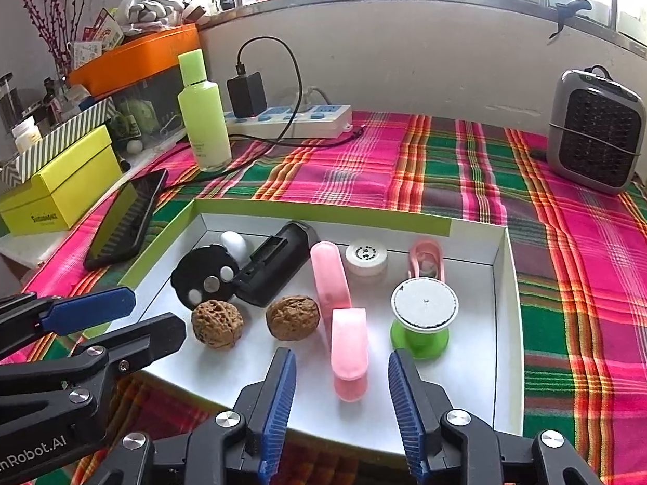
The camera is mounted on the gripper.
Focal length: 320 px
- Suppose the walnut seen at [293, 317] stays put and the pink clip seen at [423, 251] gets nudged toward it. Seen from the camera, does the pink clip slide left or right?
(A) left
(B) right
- A
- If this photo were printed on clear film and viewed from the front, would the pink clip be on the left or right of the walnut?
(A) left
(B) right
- B
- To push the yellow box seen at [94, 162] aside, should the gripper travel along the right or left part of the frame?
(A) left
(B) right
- A
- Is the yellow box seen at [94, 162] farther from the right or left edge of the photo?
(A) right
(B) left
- A
